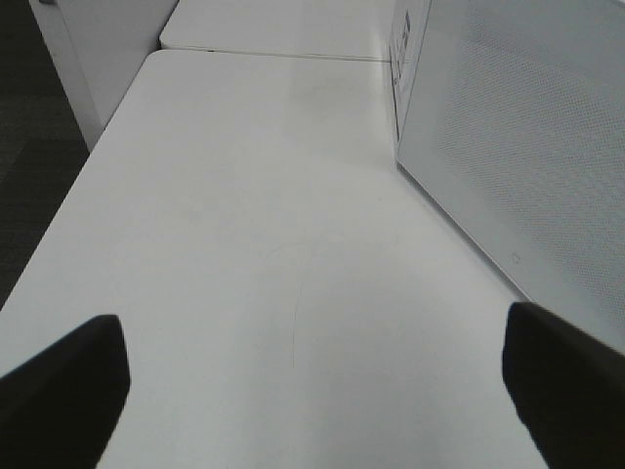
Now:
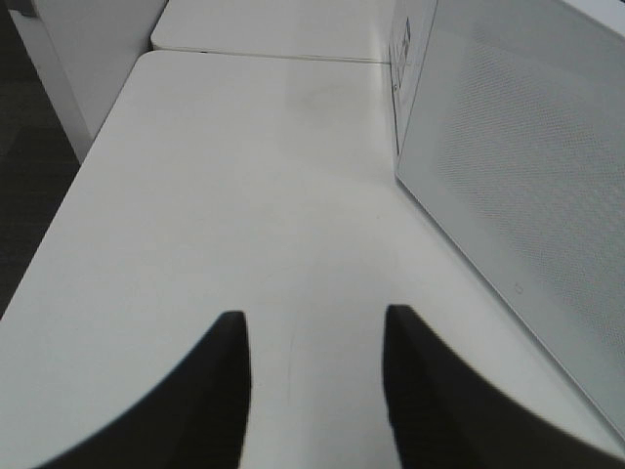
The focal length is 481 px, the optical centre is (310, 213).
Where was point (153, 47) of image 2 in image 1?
[162, 46]
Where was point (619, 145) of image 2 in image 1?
[608, 101]
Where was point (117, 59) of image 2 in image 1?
[128, 54]
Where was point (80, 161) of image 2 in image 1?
[89, 150]
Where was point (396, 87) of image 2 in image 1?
[397, 80]
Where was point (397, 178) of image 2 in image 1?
[398, 162]
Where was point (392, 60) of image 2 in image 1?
[392, 57]
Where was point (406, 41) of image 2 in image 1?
[406, 33]
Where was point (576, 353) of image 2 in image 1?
[574, 318]
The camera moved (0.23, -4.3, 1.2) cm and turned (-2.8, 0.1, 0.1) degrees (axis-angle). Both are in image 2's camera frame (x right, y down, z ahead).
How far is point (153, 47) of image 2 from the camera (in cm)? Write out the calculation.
Match in image 1: (162, 46)
Lens distortion: small
With the camera's turn undone = (162, 46) rotated by (2.8, -0.1, -0.1) degrees = (158, 19)
Disparity in y = 19 - 47 = -28 px
Pixels from centre = 19 - 213 = -194 px
Depth = (focal length · move down - pixels from centre · move ahead) / disparity = (481 · (-4.3) - (-194) · 1.2) / (-28) = (-2068.3 - (-232.8)) / (-28) = -1835.5 / (-28) = 65.6 cm
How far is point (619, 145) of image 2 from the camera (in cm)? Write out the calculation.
Match in image 1: (608, 101)
Lens distortion: small
With the camera's turn undone = (608, 101) rotated by (2.8, -0.1, -0.1) degrees = (610, 76)
Disparity in y = 76 - 145 = -69 px
Pixels from centre = 76 - 213 = -137 px
Depth = (focal length · move down - pixels from centre · move ahead) / disparity = (481 · (-4.3) - (-137) · 1.2) / (-69) = (-2068.3 - (-164.4)) / (-69) = -1903.9 / (-69) = 27.6 cm
